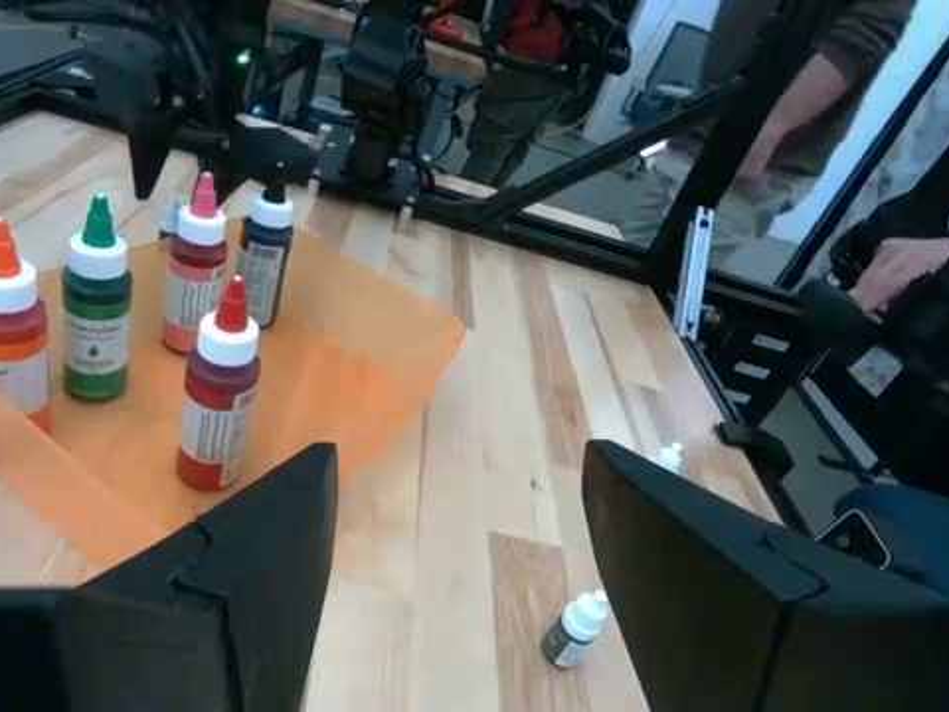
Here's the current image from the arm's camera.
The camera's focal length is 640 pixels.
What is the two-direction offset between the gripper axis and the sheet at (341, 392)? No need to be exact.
left by 6 cm; down by 12 cm
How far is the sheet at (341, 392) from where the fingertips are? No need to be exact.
about 34 cm
